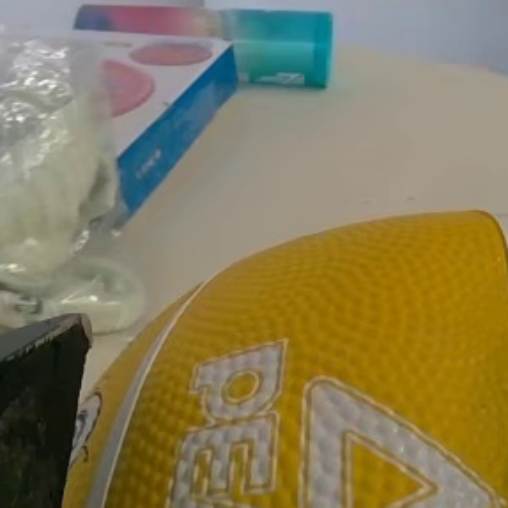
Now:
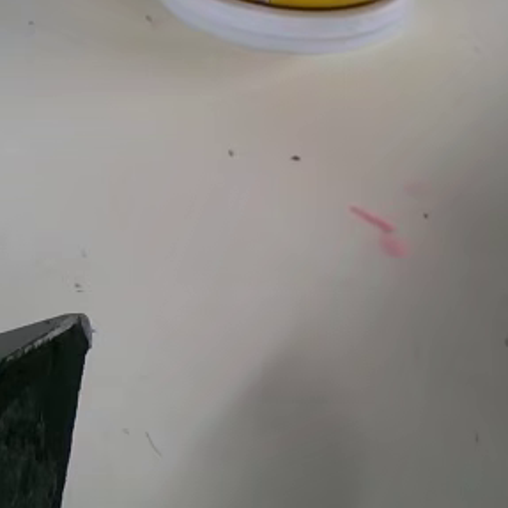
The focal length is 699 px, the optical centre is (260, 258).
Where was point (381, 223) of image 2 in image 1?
out of view
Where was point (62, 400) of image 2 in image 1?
on the gripper
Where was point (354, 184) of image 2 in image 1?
out of view
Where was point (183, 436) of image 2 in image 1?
out of view
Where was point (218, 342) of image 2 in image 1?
out of view
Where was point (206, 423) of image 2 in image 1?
out of view
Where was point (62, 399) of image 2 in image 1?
on the gripper
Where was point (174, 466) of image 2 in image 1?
out of view
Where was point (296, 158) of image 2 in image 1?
out of view
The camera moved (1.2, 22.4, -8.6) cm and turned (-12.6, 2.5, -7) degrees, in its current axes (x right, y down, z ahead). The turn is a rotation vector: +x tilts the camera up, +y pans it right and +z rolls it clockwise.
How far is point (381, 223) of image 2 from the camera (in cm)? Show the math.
In image 1: out of view, so can't triangulate
Estimated depth: about 20.6 cm
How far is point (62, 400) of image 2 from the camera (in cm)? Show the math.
In image 1: it moves with the camera, so can't triangulate
Estimated depth: about 9.1 cm
